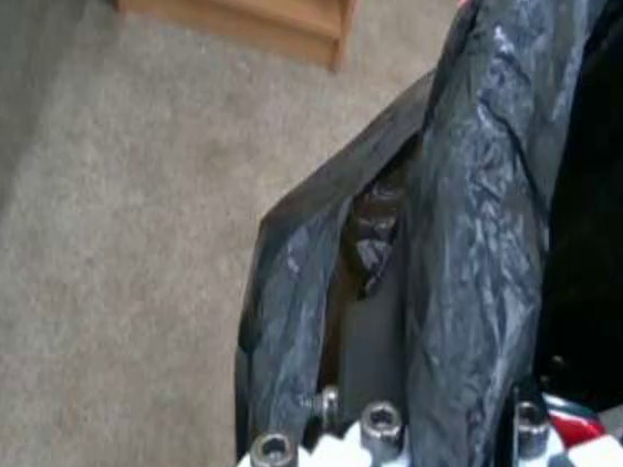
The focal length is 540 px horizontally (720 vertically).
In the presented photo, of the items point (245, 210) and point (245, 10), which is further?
point (245, 10)

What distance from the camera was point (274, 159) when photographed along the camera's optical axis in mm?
896

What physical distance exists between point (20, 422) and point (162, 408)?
143 millimetres

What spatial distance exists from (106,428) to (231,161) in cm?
36.6

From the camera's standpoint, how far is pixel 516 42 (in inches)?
4.29

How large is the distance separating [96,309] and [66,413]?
0.106 metres

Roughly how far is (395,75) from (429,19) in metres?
0.218

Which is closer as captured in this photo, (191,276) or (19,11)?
(191,276)

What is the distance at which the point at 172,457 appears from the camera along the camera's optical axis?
24.47 inches

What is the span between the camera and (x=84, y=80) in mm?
863

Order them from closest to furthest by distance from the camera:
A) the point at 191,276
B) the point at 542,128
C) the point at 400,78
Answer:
the point at 542,128
the point at 191,276
the point at 400,78

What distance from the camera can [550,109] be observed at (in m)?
0.106

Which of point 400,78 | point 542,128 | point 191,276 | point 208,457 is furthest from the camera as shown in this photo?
point 400,78

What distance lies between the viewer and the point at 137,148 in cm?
82.7

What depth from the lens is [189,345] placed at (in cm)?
69.6

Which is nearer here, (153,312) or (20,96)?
(153,312)

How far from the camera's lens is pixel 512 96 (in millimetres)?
107

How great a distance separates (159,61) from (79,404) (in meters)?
0.465

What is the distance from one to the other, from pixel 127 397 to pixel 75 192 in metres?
0.240

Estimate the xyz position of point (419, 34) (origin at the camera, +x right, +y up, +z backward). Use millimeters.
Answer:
(241, 328, -1203)

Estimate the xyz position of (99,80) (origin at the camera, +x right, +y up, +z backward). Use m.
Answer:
(-0.318, 0.172, -0.871)

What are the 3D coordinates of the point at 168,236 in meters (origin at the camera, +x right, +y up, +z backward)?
(-0.193, -0.004, -0.769)

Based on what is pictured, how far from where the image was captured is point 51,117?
0.810 metres
